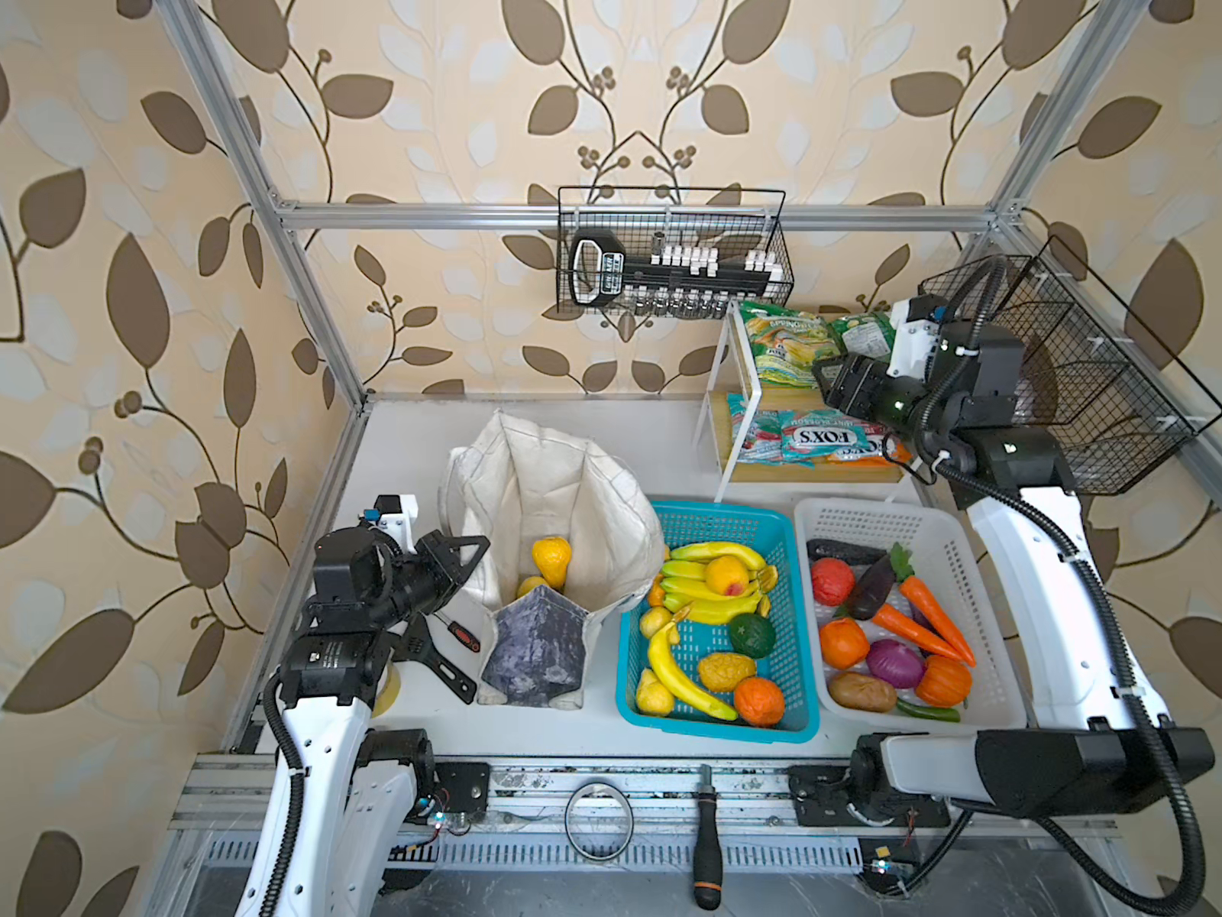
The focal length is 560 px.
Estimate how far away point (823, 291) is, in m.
1.063
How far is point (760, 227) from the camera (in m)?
0.930
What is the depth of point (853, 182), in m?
0.906
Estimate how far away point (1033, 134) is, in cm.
83.8
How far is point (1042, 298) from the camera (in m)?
0.817
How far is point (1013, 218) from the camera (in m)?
0.900
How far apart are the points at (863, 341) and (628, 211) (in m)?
0.424
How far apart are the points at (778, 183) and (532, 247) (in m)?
0.420
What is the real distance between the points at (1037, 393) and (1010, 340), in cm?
42.4
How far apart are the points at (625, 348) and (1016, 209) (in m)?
0.685
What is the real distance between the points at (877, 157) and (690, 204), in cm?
29.0
